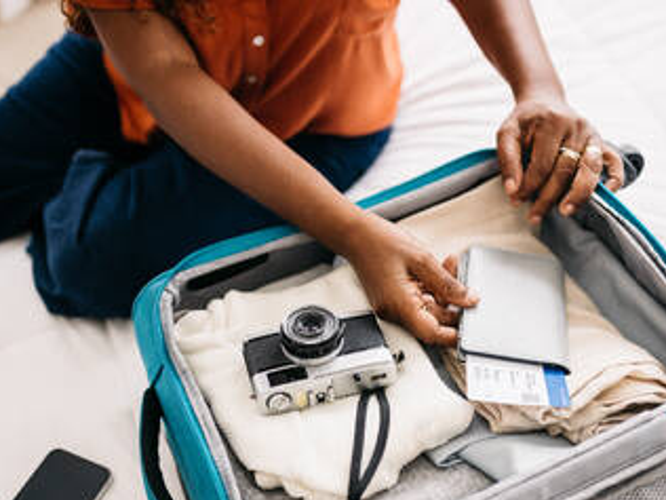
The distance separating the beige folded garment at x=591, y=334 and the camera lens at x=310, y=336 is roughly 23.6 cm.
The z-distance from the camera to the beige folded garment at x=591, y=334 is 73.0 cm.
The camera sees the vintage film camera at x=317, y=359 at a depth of 66.8 cm.
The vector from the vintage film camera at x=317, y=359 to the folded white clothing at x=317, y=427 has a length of 5.3 cm.
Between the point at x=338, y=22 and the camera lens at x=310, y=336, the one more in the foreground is the camera lens at x=310, y=336.
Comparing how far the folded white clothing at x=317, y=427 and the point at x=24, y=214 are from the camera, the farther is the point at x=24, y=214.
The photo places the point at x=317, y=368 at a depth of 67.2 cm.
